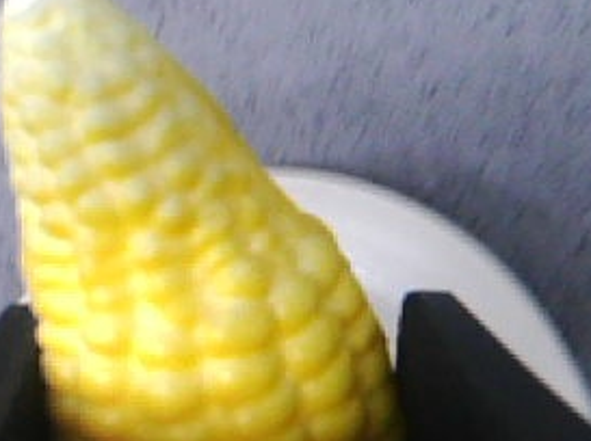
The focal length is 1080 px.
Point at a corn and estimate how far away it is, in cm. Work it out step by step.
Position in the image: (215, 346)
Opposite edges: (44, 351), (361, 293)
Apparent size = sqrt((361 - 44)^2 + (351 - 293)^2) = 322 px
Real size ≈ 3.2 cm
Depth = focal length * real size / apparent size = 1080 * 3.2 / 322 = 10.7 cm
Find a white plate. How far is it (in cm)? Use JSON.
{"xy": [403, 245], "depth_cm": 33.6}
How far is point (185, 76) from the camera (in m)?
0.106
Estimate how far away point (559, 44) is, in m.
0.368
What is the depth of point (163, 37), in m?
0.398
